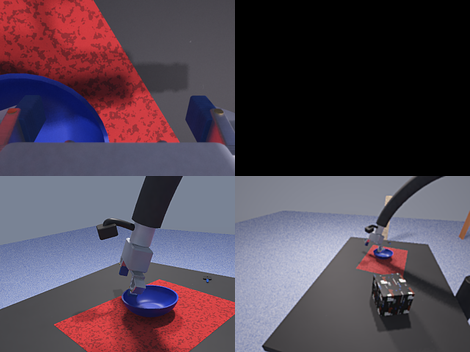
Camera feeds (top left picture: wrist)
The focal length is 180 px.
(1) What distance separates point (108, 56) from the camera?
Solution: about 5.9 inches
(2) I'd like the distance from the camera to point (27, 22).
Solution: about 5.4 inches
(3) What's the z-distance of point (134, 11) from the camera?
Solution: about 5.7 inches
(4) Please give distance of point (115, 10) from point (134, 11).
Solution: about 0.6 inches
